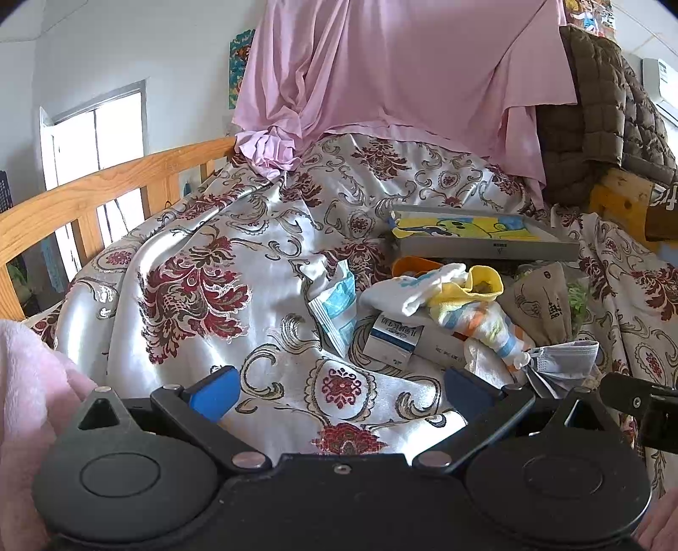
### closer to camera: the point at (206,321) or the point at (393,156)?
point at (206,321)

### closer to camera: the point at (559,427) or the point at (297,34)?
point at (559,427)

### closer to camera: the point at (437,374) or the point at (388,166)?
point at (437,374)

